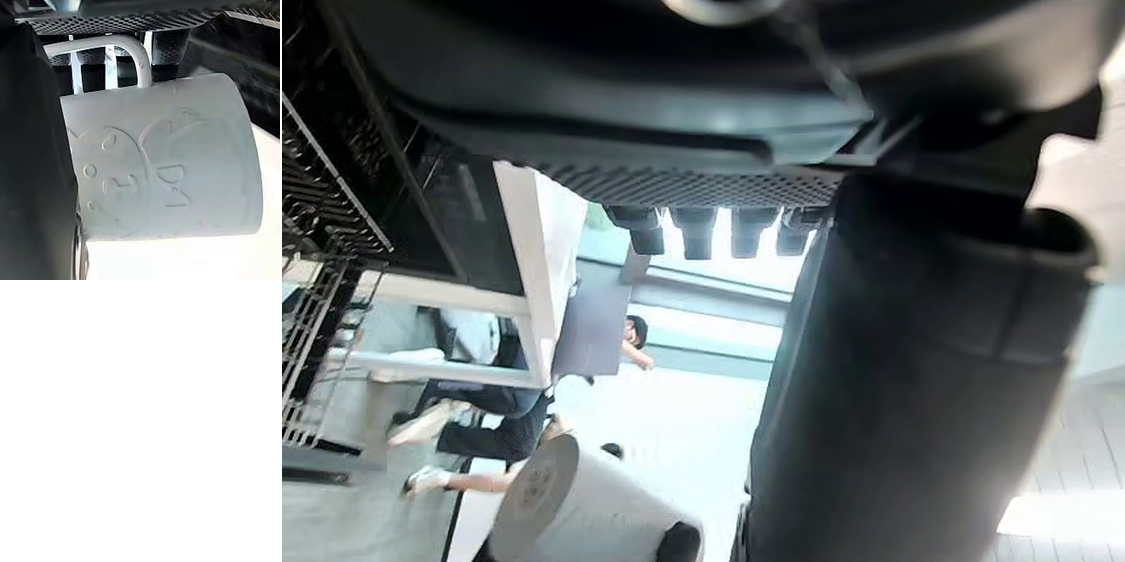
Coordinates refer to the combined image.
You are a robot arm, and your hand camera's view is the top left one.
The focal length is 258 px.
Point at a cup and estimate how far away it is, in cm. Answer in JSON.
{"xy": [165, 163], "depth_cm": 9.2}
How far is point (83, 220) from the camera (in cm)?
9.3
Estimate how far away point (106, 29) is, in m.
0.089
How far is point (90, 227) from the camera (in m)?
0.094
